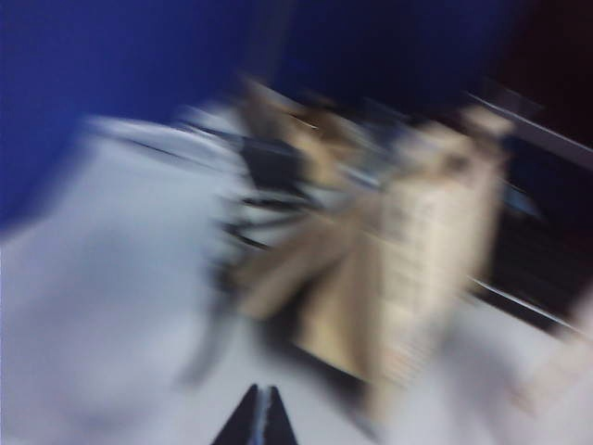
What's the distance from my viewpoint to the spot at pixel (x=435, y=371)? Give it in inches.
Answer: Roughly 11.8in.
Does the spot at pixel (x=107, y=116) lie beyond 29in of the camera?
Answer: No.
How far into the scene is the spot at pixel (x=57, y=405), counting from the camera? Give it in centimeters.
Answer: Roughly 19.8cm.
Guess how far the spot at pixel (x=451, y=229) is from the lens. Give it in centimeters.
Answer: Roughly 25.6cm.
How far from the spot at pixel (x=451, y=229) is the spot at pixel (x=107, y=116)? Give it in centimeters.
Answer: Roughly 24.5cm.
